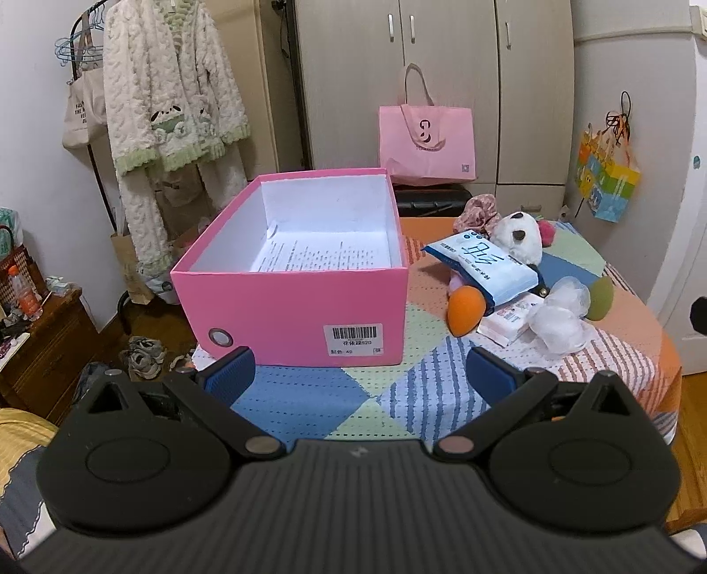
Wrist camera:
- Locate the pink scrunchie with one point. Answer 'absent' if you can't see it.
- (x=479, y=212)
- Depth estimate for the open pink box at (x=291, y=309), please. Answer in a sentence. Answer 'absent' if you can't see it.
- From the lens, the open pink box at (x=291, y=309) is about 10.4 inches away.
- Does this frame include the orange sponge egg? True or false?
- true
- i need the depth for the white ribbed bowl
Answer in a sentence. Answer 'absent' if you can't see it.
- absent
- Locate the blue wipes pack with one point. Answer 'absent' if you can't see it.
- (x=483, y=265)
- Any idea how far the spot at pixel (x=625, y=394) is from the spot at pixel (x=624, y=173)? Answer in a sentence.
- The segment joining the spot at pixel (x=625, y=394) and the spot at pixel (x=624, y=173) has a length of 38.9 inches.
